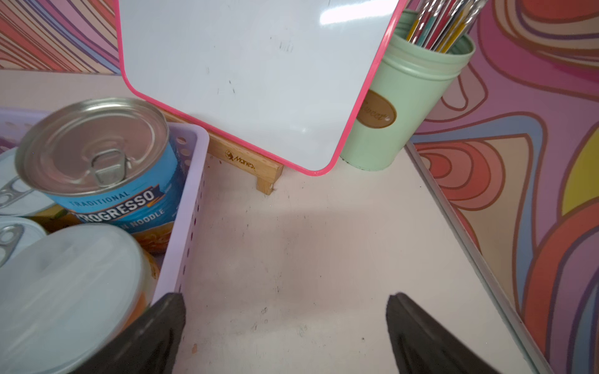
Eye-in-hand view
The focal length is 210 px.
<question>Please report the distance between the lens and point (x=437, y=11).</question>
<answer>About 0.220 m.</answer>
<question>Which is the more faraway one, point (x=406, y=134) or point (x=434, y=60)?</question>
<answer>Probably point (x=406, y=134).</answer>
<question>What's the range from the camera to point (x=173, y=50)?</question>
<answer>Maybe 0.226 m.</answer>
<question>Point (x=197, y=200) is how far from the camera?</question>
<answer>Somewhere near 0.165 m.</answer>
